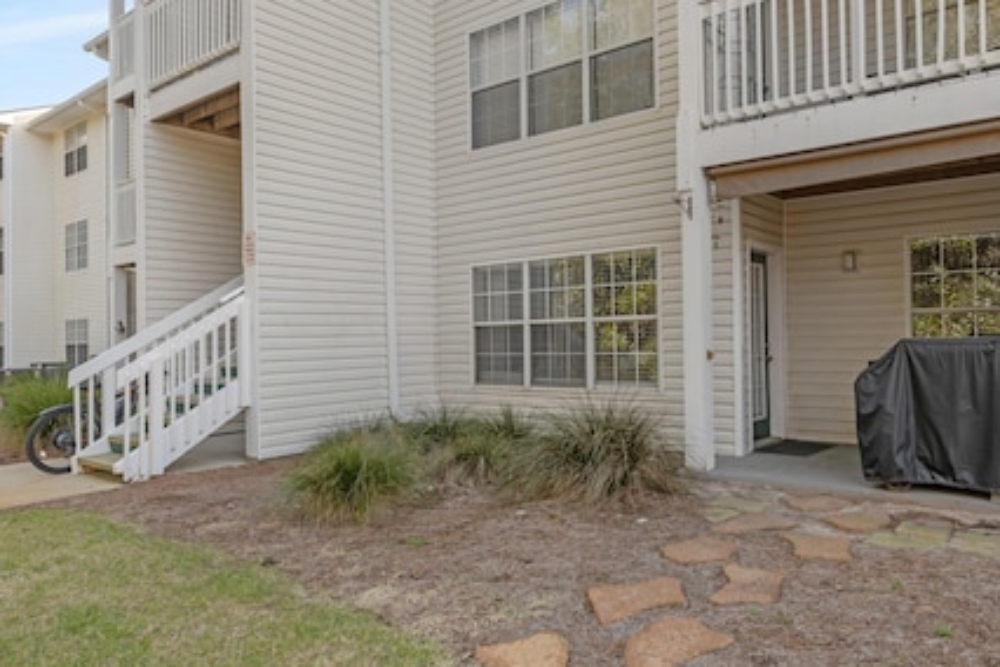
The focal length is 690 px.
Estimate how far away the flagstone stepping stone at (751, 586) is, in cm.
373.7
